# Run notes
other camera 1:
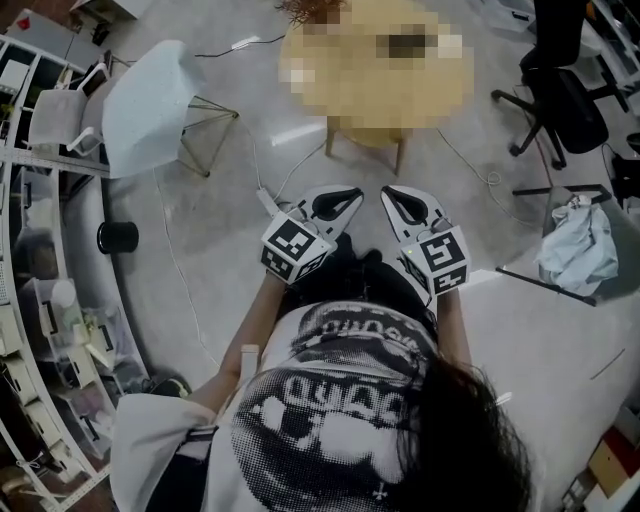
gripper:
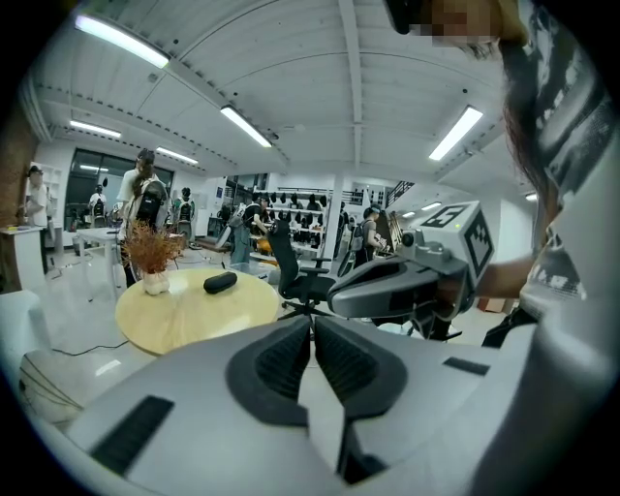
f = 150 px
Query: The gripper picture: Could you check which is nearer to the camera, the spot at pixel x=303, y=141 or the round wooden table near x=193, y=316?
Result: the round wooden table near x=193, y=316
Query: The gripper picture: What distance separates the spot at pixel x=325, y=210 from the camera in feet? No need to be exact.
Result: approximately 10 ft
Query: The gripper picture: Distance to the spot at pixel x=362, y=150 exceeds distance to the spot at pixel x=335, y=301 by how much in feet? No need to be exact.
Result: approximately 9 ft
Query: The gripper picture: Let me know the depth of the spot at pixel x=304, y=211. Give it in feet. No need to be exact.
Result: approximately 11 ft
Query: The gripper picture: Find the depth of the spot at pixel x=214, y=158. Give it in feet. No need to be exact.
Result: approximately 12 ft
